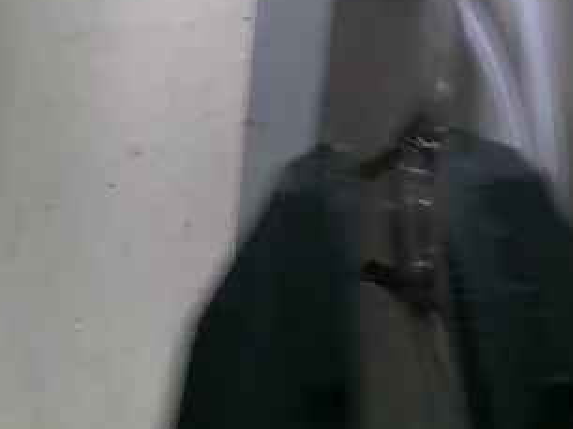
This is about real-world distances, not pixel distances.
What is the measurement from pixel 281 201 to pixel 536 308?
30mm

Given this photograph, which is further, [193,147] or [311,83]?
[193,147]

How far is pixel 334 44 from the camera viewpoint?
10.2 centimetres

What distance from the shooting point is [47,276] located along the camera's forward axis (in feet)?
0.478

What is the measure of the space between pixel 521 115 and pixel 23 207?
0.098 meters

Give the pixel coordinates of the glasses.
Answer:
[418,205]

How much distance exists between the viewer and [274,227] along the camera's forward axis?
7.9 centimetres

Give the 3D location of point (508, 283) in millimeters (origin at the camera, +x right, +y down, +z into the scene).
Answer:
(20, 6, 69)

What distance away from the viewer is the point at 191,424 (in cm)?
6.7

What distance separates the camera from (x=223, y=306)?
7.3 cm

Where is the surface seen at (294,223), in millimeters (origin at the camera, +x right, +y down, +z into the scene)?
(1, 1, 79)

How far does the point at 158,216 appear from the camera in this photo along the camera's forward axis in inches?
5.41

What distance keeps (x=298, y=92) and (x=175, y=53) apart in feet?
0.160

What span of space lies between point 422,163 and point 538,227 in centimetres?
2.5

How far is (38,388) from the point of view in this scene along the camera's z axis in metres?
0.143

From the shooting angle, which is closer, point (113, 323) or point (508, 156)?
point (508, 156)

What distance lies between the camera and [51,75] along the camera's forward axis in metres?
0.154
